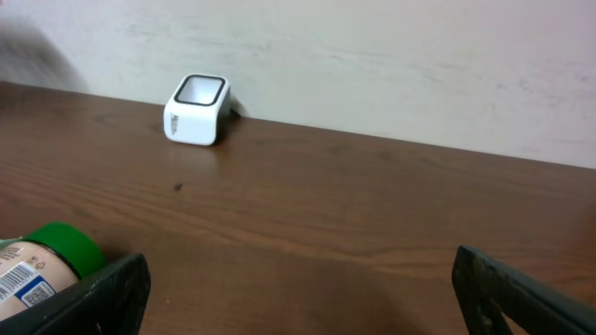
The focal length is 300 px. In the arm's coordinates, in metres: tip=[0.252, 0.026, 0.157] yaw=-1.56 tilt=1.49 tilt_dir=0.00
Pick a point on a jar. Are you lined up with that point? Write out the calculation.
Jar: pixel (48, 260)
Where the gripper would land, going straight down: below the image
Gap right in the image ≈ -0.167 m
Gap up in the image ≈ 0.086 m
Image right, in the arm's axes = (cos(yaw), sin(yaw)) = (cos(-1.56), sin(-1.56)) = (0.011, -1.000)
Image up, in the arm's axes = (-sin(yaw), cos(yaw)) = (1.000, 0.011)
Move = gap right × image right + gap up × image up = -0.167 × (0.011, -1.000) + 0.086 × (1.000, 0.011) = (0.084, 0.168) m
New position = tip + move = (0.252, 0.026) + (0.084, 0.168) = (0.336, 0.194) m
Distance to move = √(0.084² + 0.168²) = 0.188 m
Lined up (within 0.02 m)? 0.188 ≥ 0.02, so no
